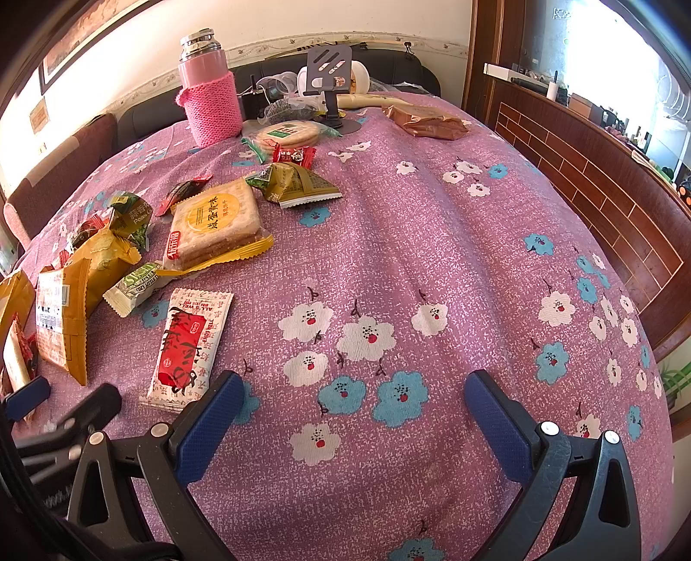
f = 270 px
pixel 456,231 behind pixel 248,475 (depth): 6.5 centimetres
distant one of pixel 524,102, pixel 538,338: pixel 524,102
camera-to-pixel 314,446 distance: 9.6 centimetres
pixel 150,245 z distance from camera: 17.3 centimetres
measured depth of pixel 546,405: 9.5 centimetres
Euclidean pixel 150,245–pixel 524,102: 116.3 centimetres
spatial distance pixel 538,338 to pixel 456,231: 8.0 centimetres
